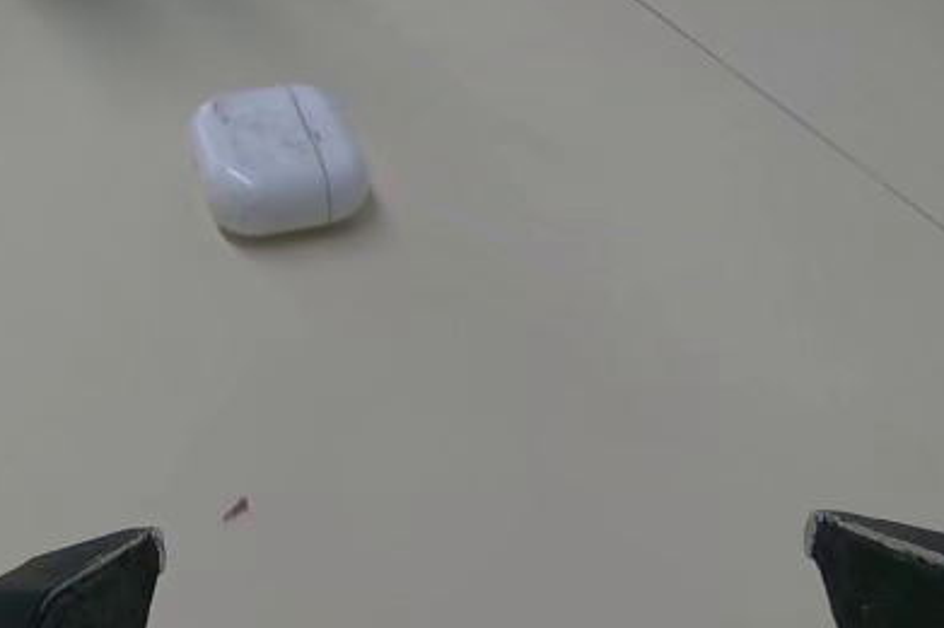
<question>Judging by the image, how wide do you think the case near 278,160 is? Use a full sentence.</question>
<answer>Edge to edge, the case near 278,160 spans 1.7 in.</answer>
